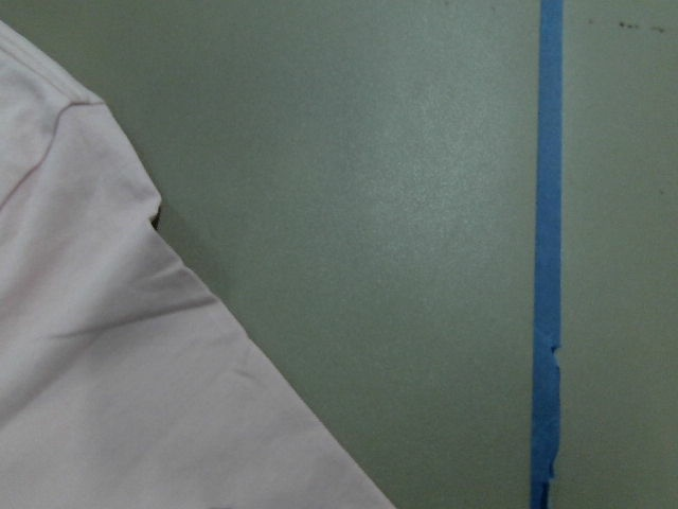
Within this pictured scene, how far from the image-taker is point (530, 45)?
0.704ft

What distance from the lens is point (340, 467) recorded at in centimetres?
16.4

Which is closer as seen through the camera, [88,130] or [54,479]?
[54,479]

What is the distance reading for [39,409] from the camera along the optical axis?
0.545ft

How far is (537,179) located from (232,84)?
13.1 centimetres

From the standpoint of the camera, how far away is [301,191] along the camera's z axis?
192 mm

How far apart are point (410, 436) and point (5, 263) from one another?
15.9 cm

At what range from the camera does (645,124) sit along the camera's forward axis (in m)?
0.205

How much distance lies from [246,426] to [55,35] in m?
0.181

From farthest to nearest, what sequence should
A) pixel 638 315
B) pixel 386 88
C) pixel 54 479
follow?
pixel 386 88, pixel 638 315, pixel 54 479

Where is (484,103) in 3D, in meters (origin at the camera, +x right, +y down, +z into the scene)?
(0.061, -0.063, 0.206)

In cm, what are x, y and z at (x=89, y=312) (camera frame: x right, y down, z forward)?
(-9.0, 2.1, 17.6)

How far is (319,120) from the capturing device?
0.658 ft

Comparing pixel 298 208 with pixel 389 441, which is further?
pixel 298 208

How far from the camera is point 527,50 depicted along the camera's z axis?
214 mm

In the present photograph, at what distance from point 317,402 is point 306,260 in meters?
0.051

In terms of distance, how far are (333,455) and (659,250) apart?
14.6 centimetres

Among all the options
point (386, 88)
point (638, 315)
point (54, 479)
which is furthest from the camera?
point (386, 88)

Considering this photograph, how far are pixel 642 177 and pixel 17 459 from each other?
0.253 metres

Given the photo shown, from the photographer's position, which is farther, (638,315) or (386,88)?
(386,88)

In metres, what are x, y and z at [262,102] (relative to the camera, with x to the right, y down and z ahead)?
(-0.032, -0.062, 0.202)

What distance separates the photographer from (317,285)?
18.2 centimetres

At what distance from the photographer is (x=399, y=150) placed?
0.198 m
